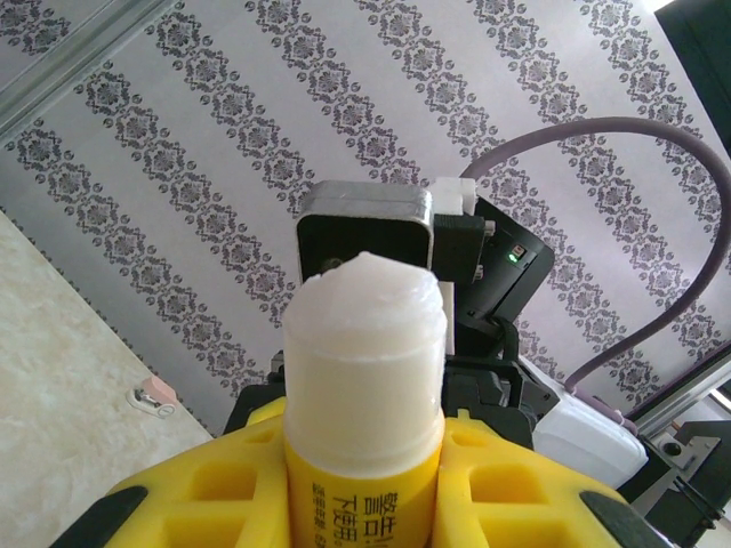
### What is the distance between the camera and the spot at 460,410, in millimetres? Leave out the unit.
146

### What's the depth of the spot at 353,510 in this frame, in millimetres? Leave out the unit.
64

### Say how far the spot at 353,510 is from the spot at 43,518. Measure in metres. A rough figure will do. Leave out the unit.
0.45

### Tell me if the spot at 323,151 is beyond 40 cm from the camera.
yep

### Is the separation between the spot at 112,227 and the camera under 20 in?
nope

